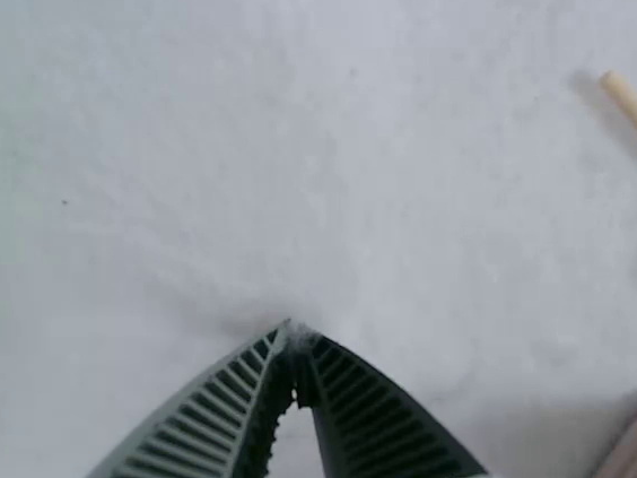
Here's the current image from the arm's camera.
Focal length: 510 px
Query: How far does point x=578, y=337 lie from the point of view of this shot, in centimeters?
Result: About 14.6 cm
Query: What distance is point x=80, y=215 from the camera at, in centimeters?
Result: About 12.8 cm
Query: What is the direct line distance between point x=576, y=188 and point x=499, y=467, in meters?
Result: About 0.090 m
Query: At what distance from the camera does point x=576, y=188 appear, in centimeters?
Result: About 13.1 cm
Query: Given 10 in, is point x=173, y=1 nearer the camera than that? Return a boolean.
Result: True
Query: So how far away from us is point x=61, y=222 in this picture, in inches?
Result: About 5.1 in
